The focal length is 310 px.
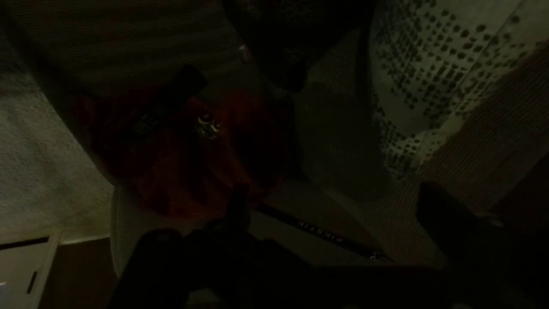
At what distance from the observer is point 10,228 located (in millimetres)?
1558

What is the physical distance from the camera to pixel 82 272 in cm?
154.0

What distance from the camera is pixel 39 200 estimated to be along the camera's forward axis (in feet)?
4.837

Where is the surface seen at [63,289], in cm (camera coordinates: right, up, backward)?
(-100.3, -62.6, -148.4)

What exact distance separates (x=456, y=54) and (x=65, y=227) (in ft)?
6.312

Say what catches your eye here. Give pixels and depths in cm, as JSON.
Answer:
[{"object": "black stick", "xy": [317, 230], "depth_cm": 83.6}, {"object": "speckled pillow", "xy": [433, 82], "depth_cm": 23.5}, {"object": "red cloth", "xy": [179, 163], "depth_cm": 77.0}]

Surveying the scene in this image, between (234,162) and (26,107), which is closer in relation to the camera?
(234,162)

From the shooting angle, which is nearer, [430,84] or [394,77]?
[430,84]

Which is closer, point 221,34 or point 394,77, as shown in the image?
point 394,77

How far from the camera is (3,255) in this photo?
1.604m

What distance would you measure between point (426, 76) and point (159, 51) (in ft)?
1.924

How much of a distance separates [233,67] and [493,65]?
1.990 feet

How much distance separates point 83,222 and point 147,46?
4.435ft

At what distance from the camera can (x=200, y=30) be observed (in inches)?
26.04

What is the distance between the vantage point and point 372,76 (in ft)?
1.084

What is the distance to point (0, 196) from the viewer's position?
1414 millimetres

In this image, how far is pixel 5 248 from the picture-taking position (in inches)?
64.47

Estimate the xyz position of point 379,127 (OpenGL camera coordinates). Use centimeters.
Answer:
(10.8, 3.0, -32.8)
